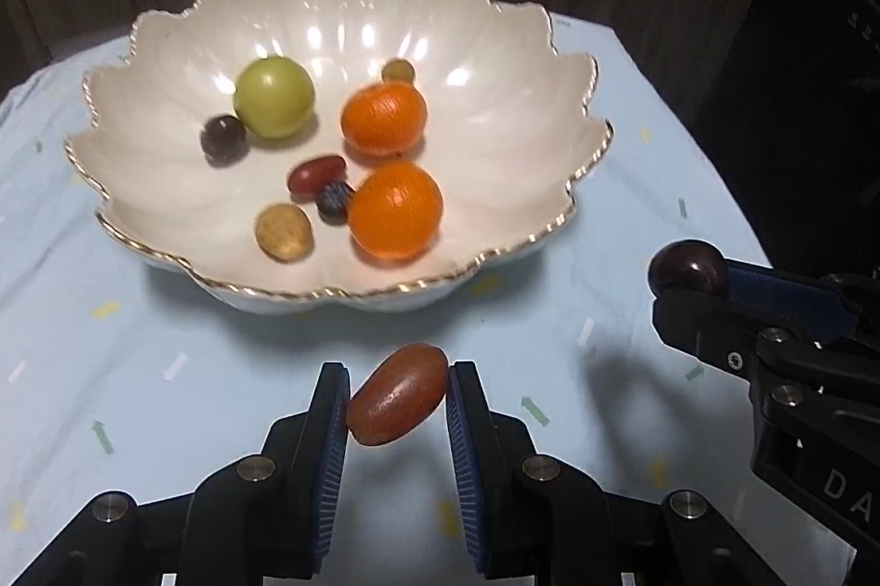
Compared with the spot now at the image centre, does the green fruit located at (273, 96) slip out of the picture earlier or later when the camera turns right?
earlier
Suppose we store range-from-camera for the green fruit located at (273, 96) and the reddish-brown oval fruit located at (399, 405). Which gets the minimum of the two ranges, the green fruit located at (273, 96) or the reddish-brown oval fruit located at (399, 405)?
the reddish-brown oval fruit
